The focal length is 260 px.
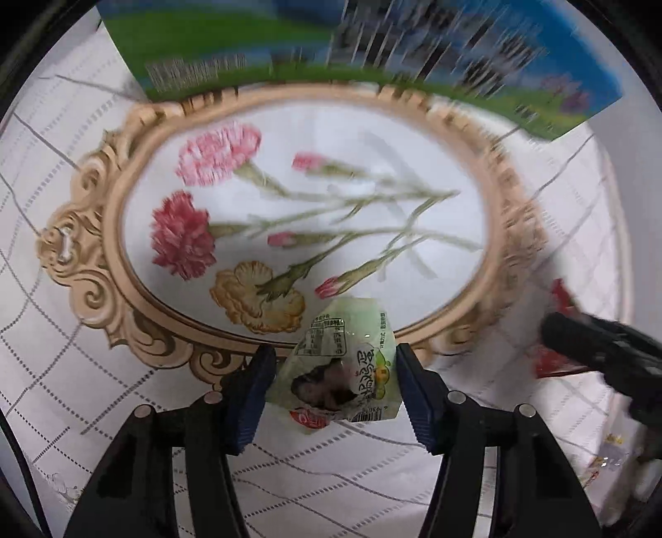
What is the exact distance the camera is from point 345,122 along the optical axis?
158mm

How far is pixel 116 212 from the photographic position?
0.416 feet

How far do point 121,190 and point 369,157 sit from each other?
0.180 m

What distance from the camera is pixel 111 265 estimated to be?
130mm

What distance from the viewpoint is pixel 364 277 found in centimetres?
16.7

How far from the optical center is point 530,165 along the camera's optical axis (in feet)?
0.624

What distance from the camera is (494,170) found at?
0.606ft

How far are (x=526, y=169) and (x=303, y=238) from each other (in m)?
0.240

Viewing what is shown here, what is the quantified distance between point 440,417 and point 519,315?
180 millimetres

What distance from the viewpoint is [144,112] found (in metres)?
0.120

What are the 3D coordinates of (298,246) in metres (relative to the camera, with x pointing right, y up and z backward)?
(-0.022, 0.027, -0.160)

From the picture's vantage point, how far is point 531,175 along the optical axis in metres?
0.190

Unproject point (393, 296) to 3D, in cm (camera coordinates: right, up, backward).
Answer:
(4.0, -0.5, -17.1)

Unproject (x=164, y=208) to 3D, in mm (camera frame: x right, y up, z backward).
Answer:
(-111, 53, -138)

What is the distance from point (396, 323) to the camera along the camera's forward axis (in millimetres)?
172
